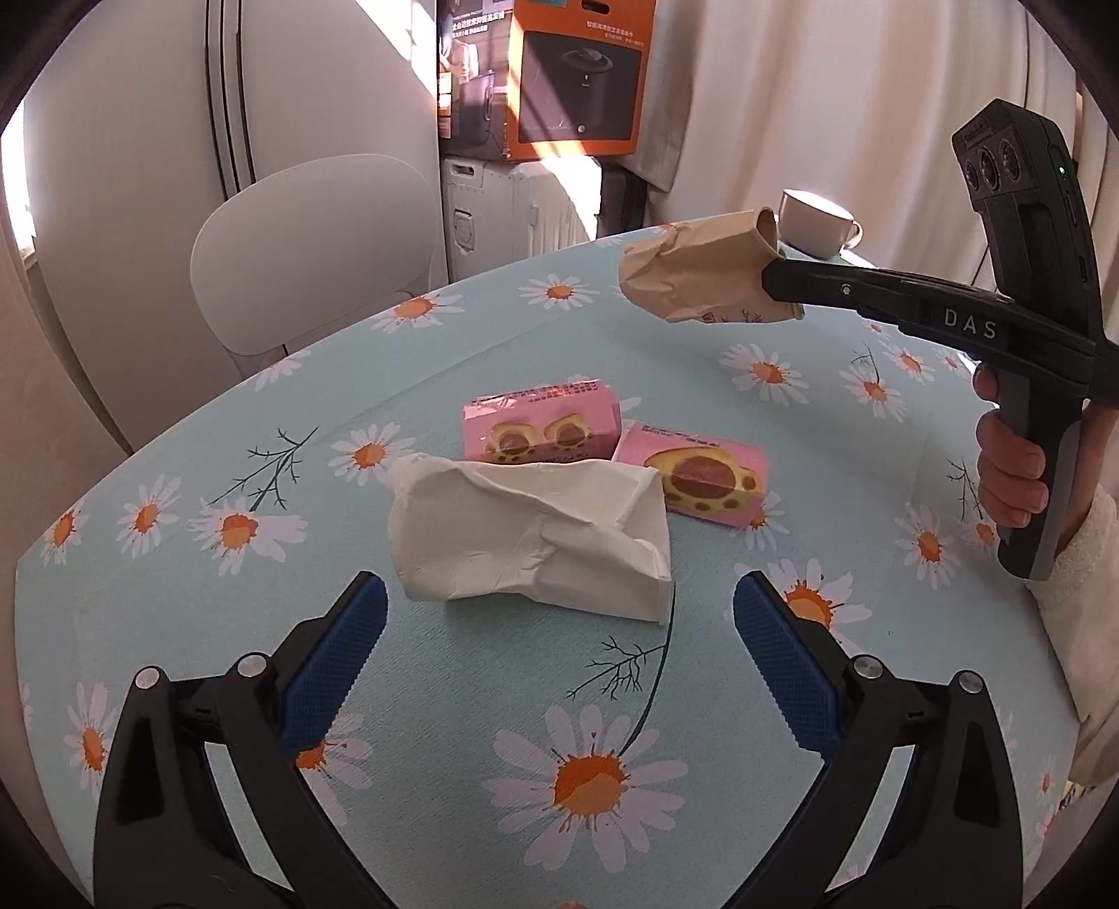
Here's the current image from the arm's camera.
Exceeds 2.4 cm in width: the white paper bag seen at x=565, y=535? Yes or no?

yes

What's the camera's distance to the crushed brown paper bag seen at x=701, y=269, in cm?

17.9 cm

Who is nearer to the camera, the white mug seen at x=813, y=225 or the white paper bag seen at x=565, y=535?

the white paper bag

